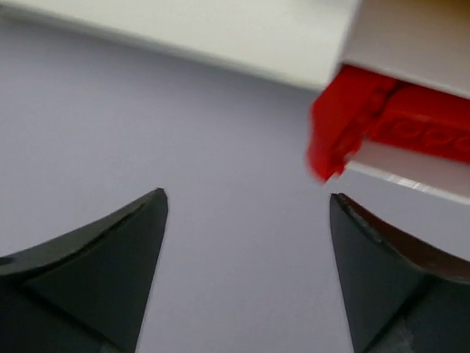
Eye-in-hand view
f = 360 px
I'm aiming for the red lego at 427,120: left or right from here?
right
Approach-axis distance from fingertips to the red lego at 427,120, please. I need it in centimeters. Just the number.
4.1
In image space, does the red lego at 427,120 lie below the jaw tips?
no
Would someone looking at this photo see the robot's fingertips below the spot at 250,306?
no
